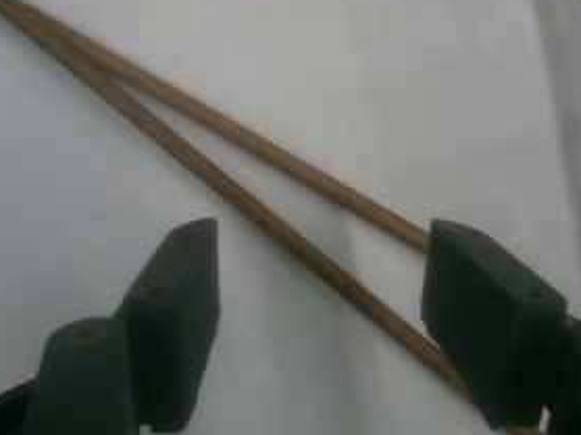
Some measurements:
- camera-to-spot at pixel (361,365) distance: 14.0 cm
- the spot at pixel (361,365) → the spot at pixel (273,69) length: 9.4 cm
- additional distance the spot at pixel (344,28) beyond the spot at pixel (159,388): 6.7 cm
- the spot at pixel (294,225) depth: 13.6 cm
